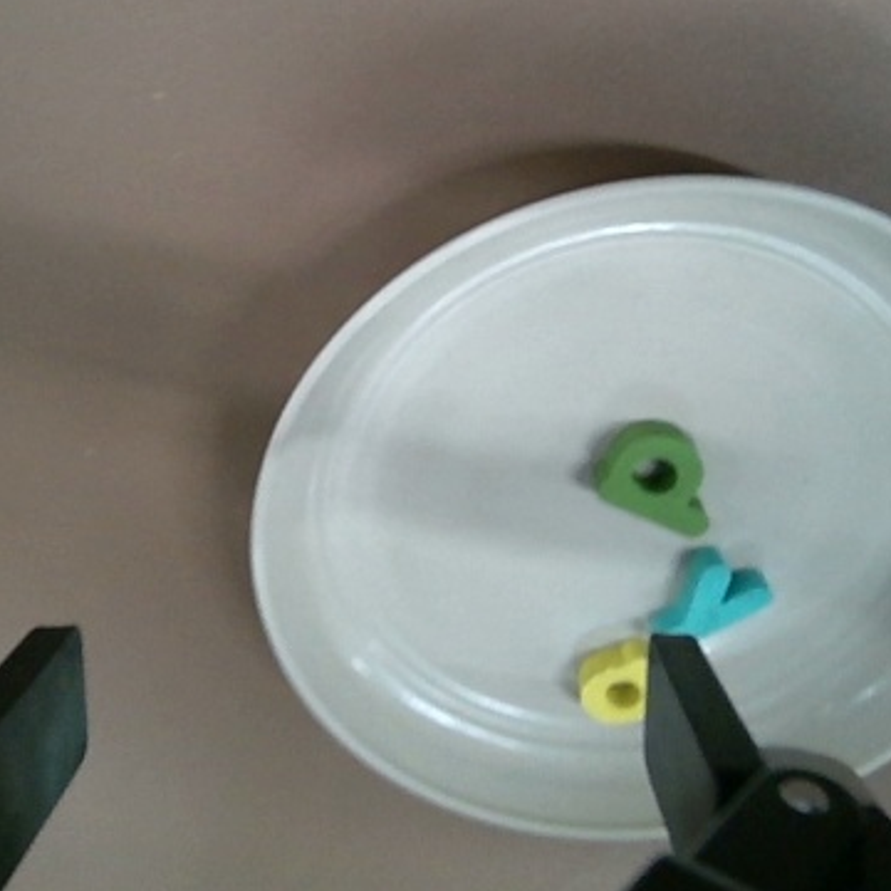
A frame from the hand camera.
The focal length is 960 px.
<question>How far is it, along the gripper's heading, from the fingertips to the green letter located at (657,476)? Answer in inches. Format: JSON</question>
<answer>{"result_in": 3.3}</answer>
<question>How far is it, along the gripper's heading, from the fingertips to the beige plate located at (456,451)? Answer in inches. Format: JSON</question>
<answer>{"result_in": 3.3}</answer>
<question>How far is it, along the gripper's heading, from the fingertips to the yellow letter located at (615,681)? Answer in inches. Format: JSON</question>
<answer>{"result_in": 4.2}</answer>
<question>Sideways move to line up with the beige plate located at (456,451), please. Answer in inches. Format: JSON Count right as positive.</question>
<answer>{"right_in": 0.7}</answer>
